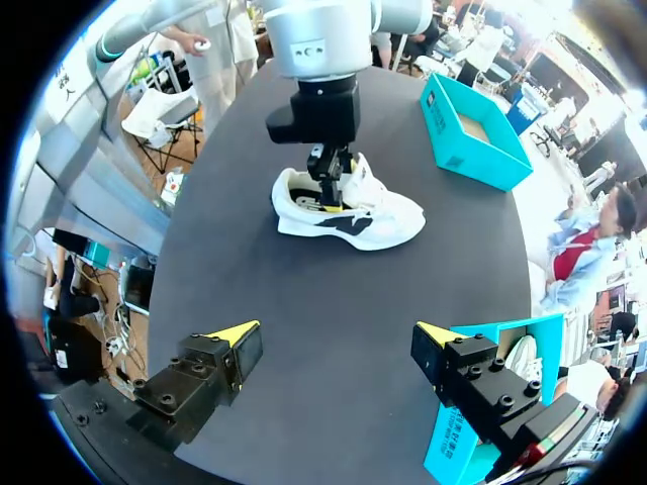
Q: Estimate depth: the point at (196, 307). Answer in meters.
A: I'd say 0.336 m.
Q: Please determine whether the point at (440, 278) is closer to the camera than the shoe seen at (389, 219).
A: no
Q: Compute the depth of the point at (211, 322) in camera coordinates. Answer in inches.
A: The point at (211, 322) sits about 13.1 in away.
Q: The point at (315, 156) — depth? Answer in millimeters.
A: 228 mm, roughly.
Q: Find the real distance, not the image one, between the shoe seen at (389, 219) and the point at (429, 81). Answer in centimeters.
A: Roughly 59.5 cm.
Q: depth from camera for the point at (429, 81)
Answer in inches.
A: About 20.2 in from the camera.
